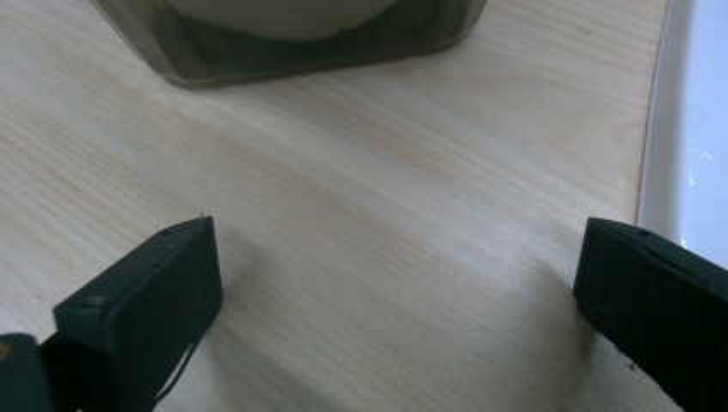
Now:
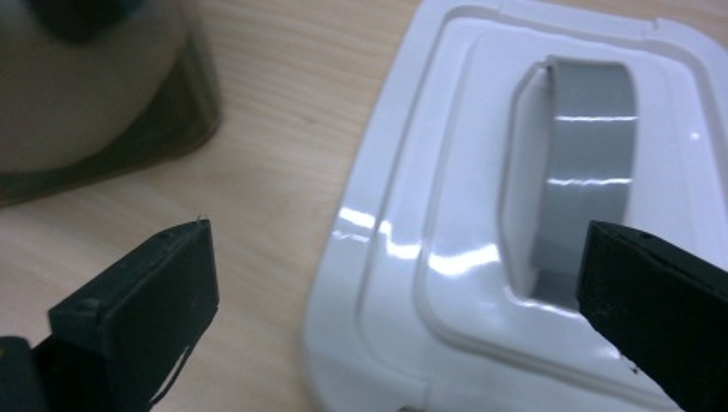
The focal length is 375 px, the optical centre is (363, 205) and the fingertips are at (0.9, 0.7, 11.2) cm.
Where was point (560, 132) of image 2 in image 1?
out of view
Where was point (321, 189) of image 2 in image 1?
[619, 110]
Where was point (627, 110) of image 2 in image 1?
out of view
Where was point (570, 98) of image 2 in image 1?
out of view
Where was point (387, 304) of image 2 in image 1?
out of view
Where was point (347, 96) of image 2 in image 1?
[625, 10]
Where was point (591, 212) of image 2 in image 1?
out of view
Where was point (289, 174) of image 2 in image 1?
[571, 87]
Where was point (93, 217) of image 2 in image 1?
[338, 107]
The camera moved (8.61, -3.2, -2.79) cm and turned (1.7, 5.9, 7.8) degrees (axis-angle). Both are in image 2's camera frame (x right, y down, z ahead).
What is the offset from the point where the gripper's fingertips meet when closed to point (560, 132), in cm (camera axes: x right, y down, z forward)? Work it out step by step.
In image 1: out of view, so can't triangulate
Estimated depth ≈ 12.6 cm
Right of the camera = (x − centre x) × depth / focal length = (560 − 363) × 12.6 / 375 = 6.6 cm
Down from the camera = (y − centre y) × depth / focal length = (132 − 205) × 12.6 / 375 = -2.5 cm
From the fingertips = (right, down, depth) − fingertips = (6.6, -2.5, 12.6) − (0.9, 0.7, 11.2) = (5.7, -3.2, 1.4) cm
Between the fingers? no
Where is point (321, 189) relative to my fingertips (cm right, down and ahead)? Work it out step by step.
In image 1: (619, 110)
Lens distortion: small
Without the rotation = (619, 110) rotated by (-1.7, -5.9, -7.8) degrees = (551, 98)
Disparity in x = 551 − 321 = 230 px
Pixels from centre = 551 − 363 = 188 px
Depth = (focal length × move right − pixels from centre × move ahead) / disparity = (375 × 8.61 − 188 × (-2.79)) / 230 = (3228.75 − (-524.52)) / 230 = 3753.27 / 230 = 16.3 cm
Right of the camera = (x − centre x) × depth / focal length = (321 − 363) × 16.3 / 375 = -1.8 cm
Down from the camera = (y − centre y) × depth / focal length = (189 − 205) × 16.3 / 375 = -0.7 cm
From the fingertips = (right, down, depth) − fingertips = (-1.8, -0.7, 16.3) − (0.9, 0.7, 11.2) = (-2.7, -1.4, 5.1) cm
Between the fingers? no
